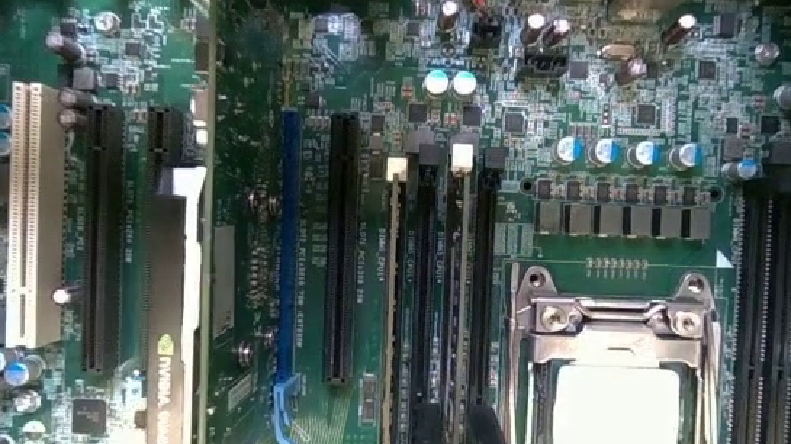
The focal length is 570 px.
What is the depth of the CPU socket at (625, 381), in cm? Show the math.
Real size ≈ 6.5 cm
Endpoints: (530, 377), (717, 386)
Apparent size = √((717 - 530)² + (386 - 377)²) = 187 px
Distance = focal length · real size / apparent size = 570 · 6.5 / 187 = 19.8 cm
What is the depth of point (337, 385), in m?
0.198
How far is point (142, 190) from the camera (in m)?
0.196
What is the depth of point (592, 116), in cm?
19.7
